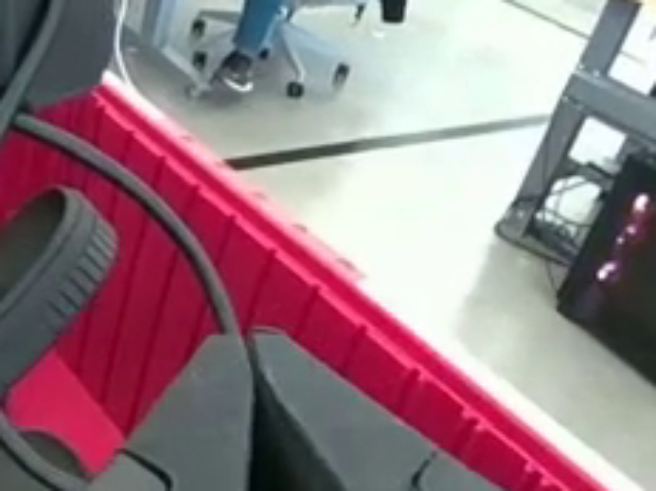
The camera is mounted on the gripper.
Input: Estimate the distance from the camera to pixel (472,347). Answer in m.
Output: 2.44 m
Input: In this picture, how far from the camera is pixel (643,472)? Answer in m.
Output: 2.21 m
Input: What depth does the camera see pixel (21,180) at? Answer in m.
Output: 0.60 m
Input: If you stretched a string from pixel (472,347) straight to pixel (225,41), how long would it be? Answer in m.
Output: 1.61 m
Input: what's the real distance pixel (325,63) to pixel (21,180)
Answer in m.
Output: 3.25 m
Input: What distance is there between pixel (9,285) and pixel (481,273)? Answer in m.
Output: 2.52 m
Input: What is the depth value of pixel (481,273)? Answer in m.
Output: 2.77 m
